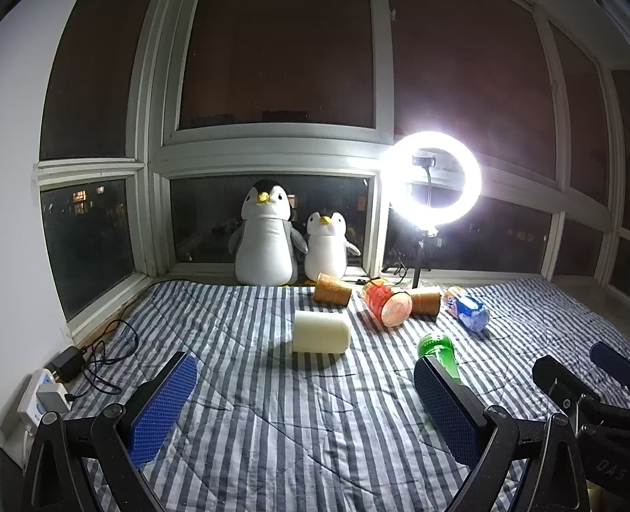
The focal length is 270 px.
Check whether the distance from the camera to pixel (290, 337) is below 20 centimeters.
No.
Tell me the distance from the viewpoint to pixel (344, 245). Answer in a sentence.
It's roughly 74.6 centimeters from the lens.
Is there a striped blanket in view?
Yes.
